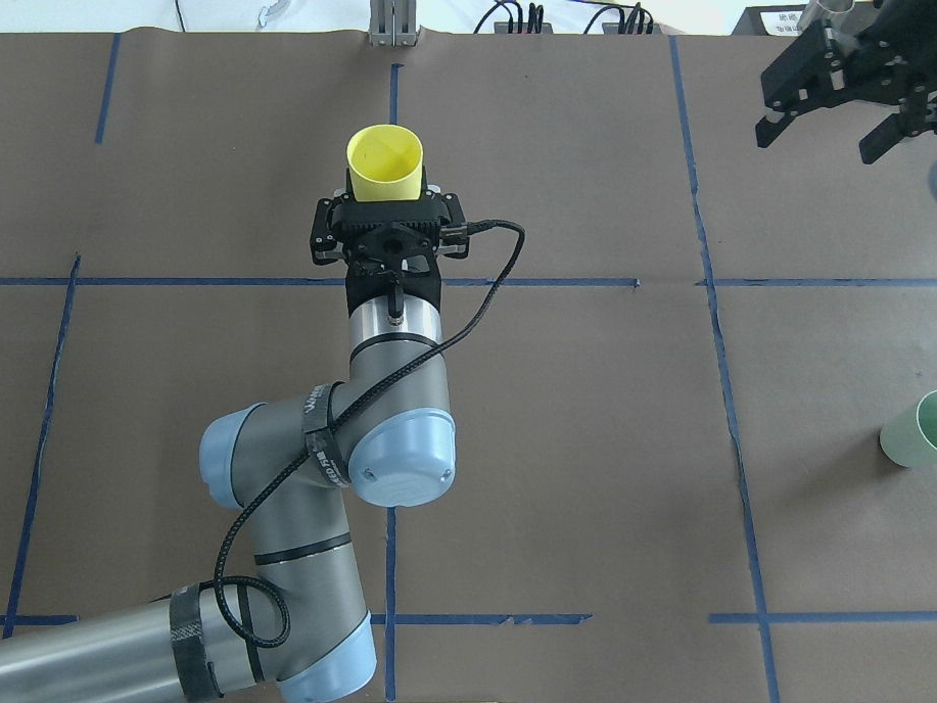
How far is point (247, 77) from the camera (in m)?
1.014
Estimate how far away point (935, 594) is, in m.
0.770
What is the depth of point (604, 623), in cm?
75.8
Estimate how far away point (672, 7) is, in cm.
117.9
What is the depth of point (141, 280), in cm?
89.4
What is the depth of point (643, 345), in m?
0.867
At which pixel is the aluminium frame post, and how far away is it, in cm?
(392, 22), 99.3 cm
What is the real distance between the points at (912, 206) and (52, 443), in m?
1.120
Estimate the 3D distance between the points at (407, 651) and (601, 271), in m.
0.509
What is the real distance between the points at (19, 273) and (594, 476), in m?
0.744
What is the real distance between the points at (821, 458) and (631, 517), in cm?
23.5
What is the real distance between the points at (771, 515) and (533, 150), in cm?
54.4
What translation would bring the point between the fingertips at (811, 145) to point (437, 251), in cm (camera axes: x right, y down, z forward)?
-29.5, 7.4, 6.4
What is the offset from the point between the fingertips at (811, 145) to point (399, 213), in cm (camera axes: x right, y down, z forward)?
-32.7, 6.3, -4.3
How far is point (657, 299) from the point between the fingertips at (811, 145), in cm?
33.7
